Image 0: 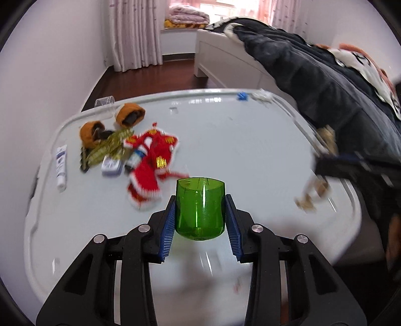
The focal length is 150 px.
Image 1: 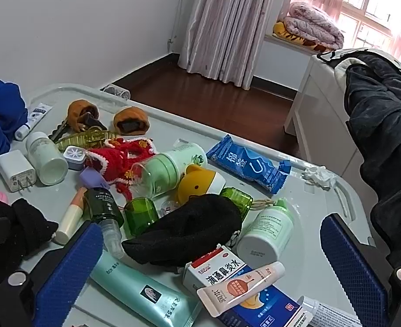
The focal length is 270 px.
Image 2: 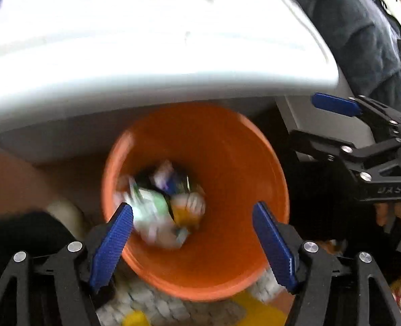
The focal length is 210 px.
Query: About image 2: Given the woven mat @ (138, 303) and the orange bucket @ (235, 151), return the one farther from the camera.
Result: woven mat
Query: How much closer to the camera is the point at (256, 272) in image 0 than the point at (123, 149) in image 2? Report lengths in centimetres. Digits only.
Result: 15.6
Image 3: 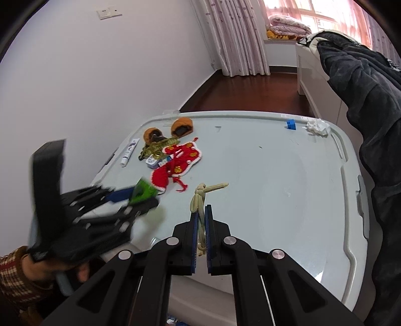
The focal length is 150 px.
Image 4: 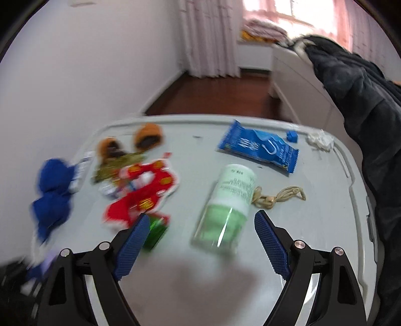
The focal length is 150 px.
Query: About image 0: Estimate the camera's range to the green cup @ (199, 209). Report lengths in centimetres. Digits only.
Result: 10.4
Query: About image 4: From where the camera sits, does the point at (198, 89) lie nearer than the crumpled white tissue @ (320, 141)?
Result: no
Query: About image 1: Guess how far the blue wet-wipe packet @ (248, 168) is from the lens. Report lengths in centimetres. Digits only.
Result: 40.2
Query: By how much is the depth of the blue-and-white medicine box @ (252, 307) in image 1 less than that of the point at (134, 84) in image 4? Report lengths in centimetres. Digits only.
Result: 61.8
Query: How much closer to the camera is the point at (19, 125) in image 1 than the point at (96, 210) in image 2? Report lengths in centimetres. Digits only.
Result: 10.5
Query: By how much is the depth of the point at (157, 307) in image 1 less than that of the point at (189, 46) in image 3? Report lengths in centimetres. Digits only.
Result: 89.7
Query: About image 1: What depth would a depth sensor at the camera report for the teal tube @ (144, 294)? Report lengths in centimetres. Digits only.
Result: 20.2
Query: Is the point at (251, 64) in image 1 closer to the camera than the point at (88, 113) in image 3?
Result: no
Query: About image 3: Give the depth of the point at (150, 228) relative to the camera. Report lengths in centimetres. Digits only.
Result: 24.9
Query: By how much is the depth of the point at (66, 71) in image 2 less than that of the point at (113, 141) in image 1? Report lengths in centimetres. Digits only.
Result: 25.9
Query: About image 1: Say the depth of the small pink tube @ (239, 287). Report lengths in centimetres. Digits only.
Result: 20.6
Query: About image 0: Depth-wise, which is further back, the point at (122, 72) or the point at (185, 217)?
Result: point at (122, 72)
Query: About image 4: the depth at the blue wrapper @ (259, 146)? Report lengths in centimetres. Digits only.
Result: 22.1
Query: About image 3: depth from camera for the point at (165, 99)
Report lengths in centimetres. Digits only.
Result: 97.0
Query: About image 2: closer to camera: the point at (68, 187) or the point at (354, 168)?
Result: point at (354, 168)
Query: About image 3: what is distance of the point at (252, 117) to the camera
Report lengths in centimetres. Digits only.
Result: 35.1
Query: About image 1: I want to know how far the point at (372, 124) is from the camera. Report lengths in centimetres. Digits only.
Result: 47.4
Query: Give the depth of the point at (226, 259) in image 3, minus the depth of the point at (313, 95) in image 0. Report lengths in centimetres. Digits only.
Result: -23.9
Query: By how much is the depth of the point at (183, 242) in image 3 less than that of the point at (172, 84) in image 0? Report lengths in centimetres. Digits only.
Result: 112.9
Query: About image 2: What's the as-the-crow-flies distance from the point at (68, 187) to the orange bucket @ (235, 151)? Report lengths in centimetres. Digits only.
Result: 39.3
